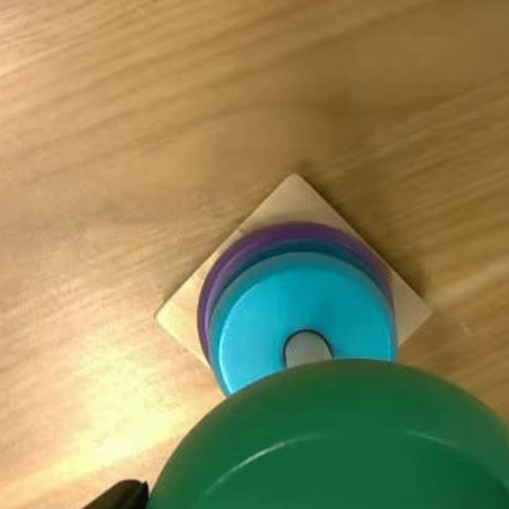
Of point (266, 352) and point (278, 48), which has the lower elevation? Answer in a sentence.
Of point (266, 352) and point (278, 48), point (278, 48) is lower.

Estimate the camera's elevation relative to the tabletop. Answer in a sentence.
The camera is 27.6cm above the tabletop.

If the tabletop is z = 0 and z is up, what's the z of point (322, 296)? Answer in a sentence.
Relative to the tabletop, the height of point (322, 296) is 7.7cm.

